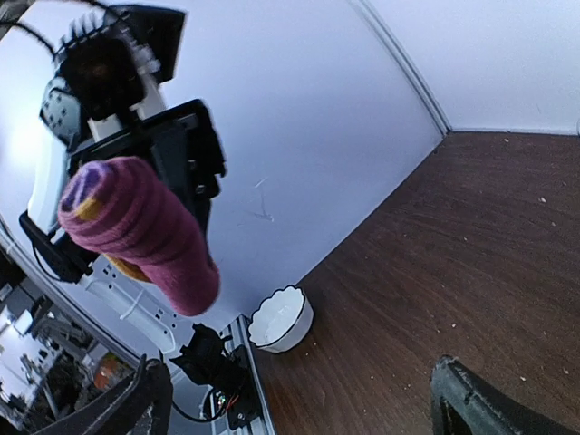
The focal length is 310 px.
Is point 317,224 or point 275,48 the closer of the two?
point 275,48

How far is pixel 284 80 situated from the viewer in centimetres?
63.7

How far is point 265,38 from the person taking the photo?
1.981 ft

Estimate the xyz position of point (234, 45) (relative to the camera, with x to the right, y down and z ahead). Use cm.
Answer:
(-13.1, -36.9, 59.0)

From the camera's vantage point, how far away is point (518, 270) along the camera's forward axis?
0.318 meters

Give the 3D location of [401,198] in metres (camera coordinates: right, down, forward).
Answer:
(0.235, -0.039, 0.645)

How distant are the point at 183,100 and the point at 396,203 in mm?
506

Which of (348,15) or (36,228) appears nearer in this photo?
(36,228)

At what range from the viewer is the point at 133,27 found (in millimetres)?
170

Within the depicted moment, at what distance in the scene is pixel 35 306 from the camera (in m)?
0.578

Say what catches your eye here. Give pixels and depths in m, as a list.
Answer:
- roll [136, 232]: 0.096 m

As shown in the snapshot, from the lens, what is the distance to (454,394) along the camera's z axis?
0.072 metres

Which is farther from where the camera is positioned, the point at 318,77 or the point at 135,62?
the point at 318,77

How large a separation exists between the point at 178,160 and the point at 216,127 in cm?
49.8

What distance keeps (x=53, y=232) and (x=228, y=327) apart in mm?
497

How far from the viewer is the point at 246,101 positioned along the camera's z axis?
0.624m

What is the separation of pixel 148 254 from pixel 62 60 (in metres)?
0.094

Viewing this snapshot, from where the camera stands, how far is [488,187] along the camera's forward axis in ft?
1.528
